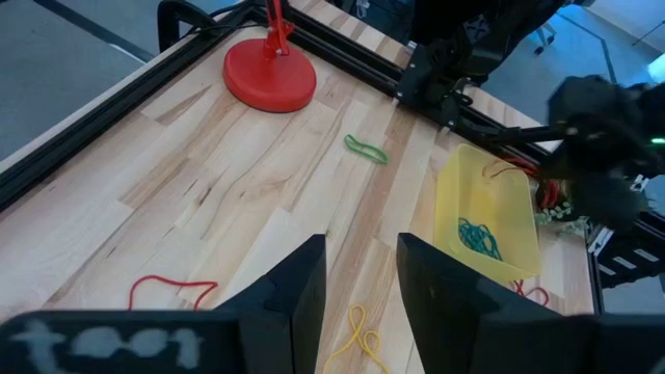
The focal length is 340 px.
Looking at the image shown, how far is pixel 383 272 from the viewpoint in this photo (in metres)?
0.43

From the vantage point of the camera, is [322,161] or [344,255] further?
[322,161]

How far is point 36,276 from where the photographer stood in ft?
1.02

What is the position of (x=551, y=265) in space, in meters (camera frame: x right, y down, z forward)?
(0.347, 0.121, 0.535)

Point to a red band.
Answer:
(167, 291)

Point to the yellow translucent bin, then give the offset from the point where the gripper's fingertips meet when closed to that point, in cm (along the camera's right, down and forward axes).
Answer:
(488,212), offset (24.3, 1.7, 44.2)

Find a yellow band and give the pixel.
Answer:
(358, 335)

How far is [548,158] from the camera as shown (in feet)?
1.36

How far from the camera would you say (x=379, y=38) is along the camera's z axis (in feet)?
2.41

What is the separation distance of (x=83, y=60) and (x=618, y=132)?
73.90 inches

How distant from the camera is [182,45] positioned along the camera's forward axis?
20.49 inches

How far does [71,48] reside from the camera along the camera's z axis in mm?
1488

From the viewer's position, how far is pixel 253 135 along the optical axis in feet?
1.58

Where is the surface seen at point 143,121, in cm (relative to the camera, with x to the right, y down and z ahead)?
(-24.9, -9.0, 43.6)

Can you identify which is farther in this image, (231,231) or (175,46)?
(175,46)

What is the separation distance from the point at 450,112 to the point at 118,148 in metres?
0.53

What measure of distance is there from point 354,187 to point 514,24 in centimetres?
31.8

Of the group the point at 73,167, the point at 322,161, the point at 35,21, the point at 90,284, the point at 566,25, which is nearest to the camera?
the point at 90,284

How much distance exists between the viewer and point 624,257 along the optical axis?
0.69 meters

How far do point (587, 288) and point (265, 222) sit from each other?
20.37 inches

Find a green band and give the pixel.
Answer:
(366, 148)
